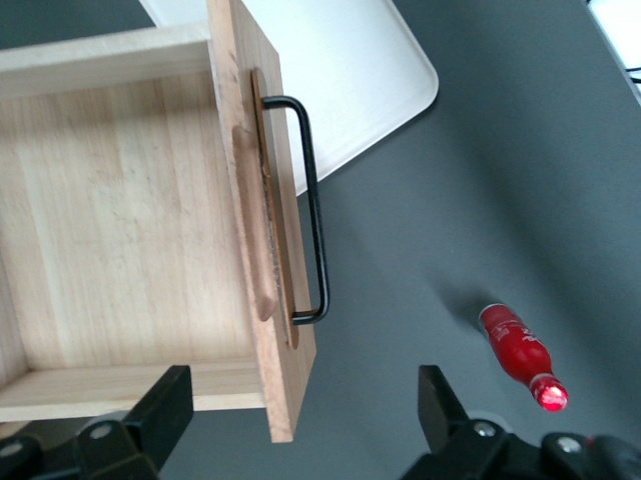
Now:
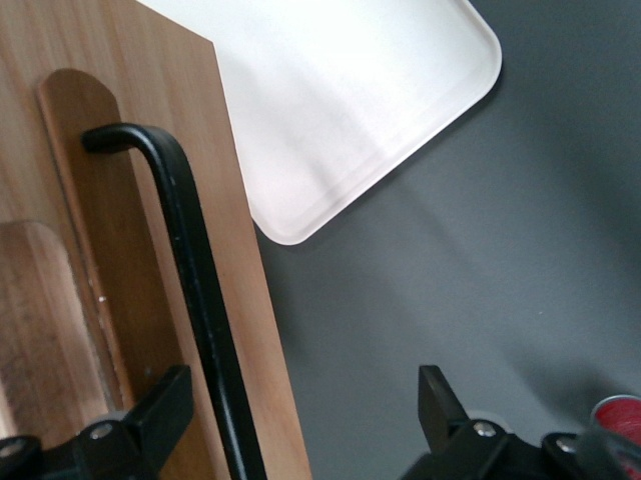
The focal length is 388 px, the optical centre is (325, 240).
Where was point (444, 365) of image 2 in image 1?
[388, 289]
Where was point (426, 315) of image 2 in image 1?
[379, 253]
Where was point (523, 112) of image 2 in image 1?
[448, 121]
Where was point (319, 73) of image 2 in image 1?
[318, 78]
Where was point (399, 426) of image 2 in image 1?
[354, 336]
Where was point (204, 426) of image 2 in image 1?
[290, 258]
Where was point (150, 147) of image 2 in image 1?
[298, 107]
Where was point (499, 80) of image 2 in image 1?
[436, 99]
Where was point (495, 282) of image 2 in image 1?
[425, 231]
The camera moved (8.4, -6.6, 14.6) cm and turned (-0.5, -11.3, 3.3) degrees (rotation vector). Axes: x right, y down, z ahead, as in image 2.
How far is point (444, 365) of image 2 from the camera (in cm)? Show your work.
Same point in image 1: (388, 289)
Lens distortion: small
Without the rotation = (388, 289) rotated by (0.5, 11.3, -3.3) degrees = (473, 282)
Disparity in y = 282 - 365 = -83 px
Pixels from centre = 282 - 240 = 42 px
Depth = (focal length × move down - pixels from centre × move ahead) / disparity = (388 × (-6.6) - 42 × 14.6) / (-83) = (-2560.8 - 613.2) / (-83) = -3174 / (-83) = 38.2 cm
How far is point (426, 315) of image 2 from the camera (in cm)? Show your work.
Same point in image 1: (379, 253)
Lens distortion: small
Without the rotation = (379, 253) rotated by (0.5, 11.3, -3.3) degrees = (461, 245)
Disparity in y = 245 - 315 = -70 px
Pixels from centre = 245 - 240 = 5 px
Depth = (focal length × move down - pixels from centre × move ahead) / disparity = (388 × (-6.6) - 5 × 14.6) / (-70) = (-2560.8 - 73) / (-70) = -2633.8 / (-70) = 37.6 cm
